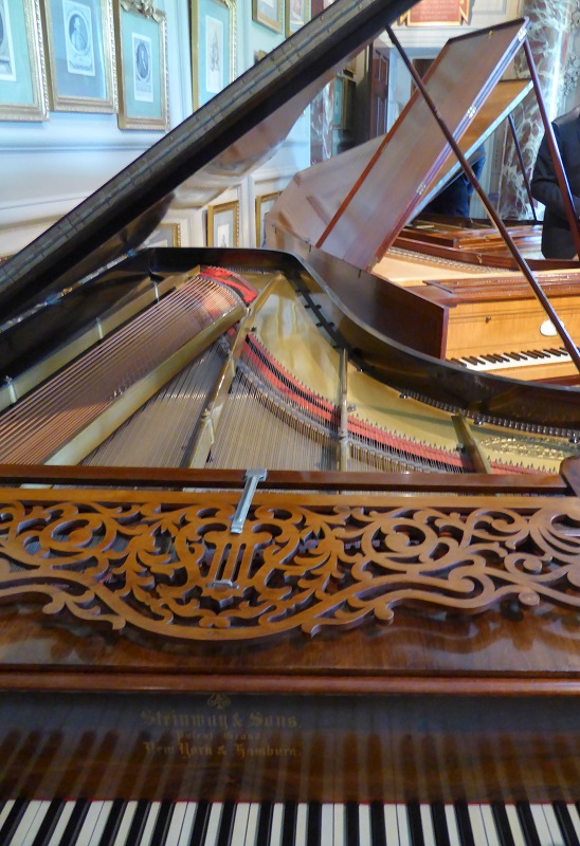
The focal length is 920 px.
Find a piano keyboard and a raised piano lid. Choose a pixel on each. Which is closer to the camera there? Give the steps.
Piano keyboard: at (513, 360), depth ≈ 324.6 cm
Raised piano lid: at (404, 154), depth ≈ 358.3 cm
Compare the depths: 324.6 < 358.3
Closer: piano keyboard
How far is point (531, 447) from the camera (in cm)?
236.6
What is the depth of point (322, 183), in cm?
497.4
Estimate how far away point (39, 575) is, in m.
1.675
